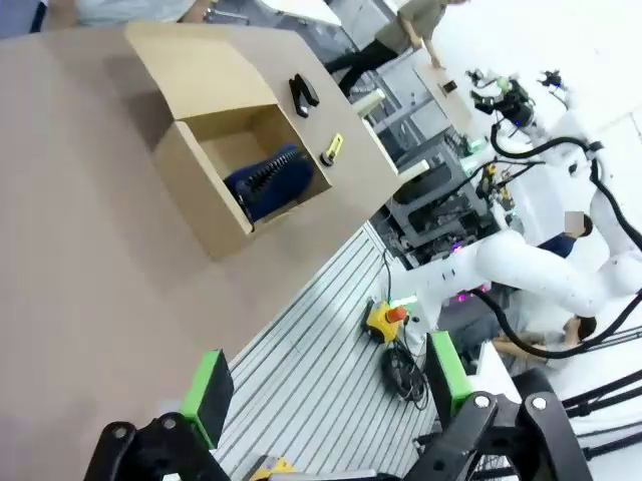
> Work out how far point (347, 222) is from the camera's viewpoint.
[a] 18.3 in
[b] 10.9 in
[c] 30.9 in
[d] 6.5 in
[c]
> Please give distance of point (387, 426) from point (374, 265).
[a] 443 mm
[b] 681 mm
[a]
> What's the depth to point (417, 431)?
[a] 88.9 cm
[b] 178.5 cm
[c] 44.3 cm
[a]
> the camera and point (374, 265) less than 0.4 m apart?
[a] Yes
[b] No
[b]
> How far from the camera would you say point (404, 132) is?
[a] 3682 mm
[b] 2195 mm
[a]
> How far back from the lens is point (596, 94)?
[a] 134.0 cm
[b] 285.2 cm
[b]
